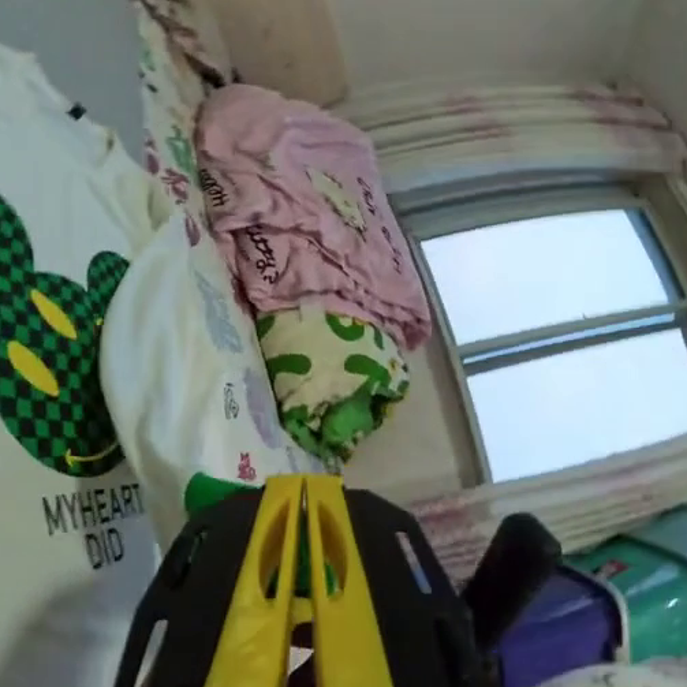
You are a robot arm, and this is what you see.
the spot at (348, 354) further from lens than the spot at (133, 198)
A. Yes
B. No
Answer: A
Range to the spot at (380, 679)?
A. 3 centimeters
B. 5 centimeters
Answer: B
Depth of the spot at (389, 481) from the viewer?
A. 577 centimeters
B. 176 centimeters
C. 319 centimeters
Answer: B
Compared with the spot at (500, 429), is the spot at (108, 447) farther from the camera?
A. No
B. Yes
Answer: A
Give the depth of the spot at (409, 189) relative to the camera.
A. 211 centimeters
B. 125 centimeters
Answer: A
